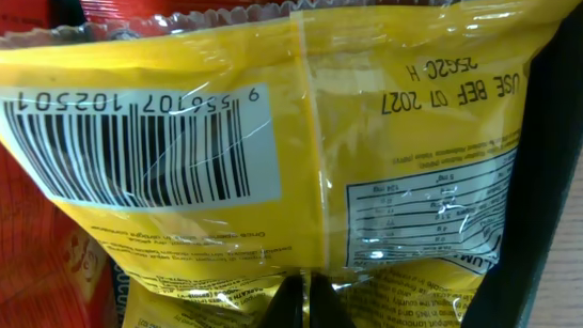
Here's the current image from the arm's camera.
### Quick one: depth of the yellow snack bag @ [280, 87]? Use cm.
about 7 cm

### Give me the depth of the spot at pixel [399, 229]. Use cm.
about 8 cm

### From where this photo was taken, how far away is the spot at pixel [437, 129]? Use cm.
about 7 cm

